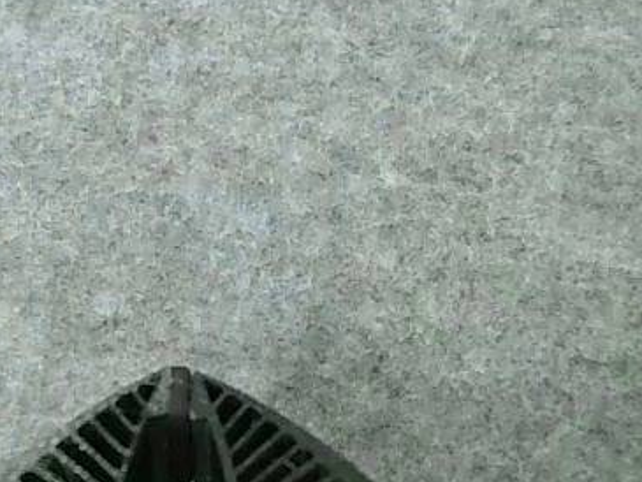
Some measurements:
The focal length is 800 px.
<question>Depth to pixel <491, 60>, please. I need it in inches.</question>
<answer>6.7</answer>
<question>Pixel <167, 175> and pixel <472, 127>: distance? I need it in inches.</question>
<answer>2.5</answer>
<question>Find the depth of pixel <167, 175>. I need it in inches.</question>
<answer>6.5</answer>
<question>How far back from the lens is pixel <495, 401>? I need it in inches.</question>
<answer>6.0</answer>
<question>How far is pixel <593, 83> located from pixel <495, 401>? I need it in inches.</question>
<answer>2.6</answer>
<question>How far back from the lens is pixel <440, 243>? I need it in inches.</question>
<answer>6.3</answer>
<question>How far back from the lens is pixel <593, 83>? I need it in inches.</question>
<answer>6.7</answer>
